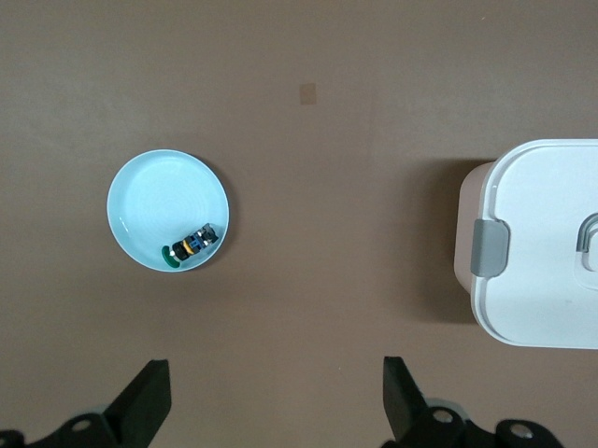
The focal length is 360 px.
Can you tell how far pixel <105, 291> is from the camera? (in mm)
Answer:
579 millimetres or so.
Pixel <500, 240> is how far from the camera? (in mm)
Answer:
It's 391 millimetres away.
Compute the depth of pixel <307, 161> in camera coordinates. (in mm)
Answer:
I'd estimate 537 millimetres.
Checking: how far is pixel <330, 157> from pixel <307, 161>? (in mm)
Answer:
The distance is about 34 millimetres.
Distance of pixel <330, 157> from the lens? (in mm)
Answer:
It's 535 millimetres away.
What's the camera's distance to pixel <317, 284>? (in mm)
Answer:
Pixel <317, 284> sits about 566 millimetres away.
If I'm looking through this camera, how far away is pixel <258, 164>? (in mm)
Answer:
I'd say 540 millimetres.
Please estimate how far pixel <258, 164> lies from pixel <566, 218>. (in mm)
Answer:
roughly 392 millimetres
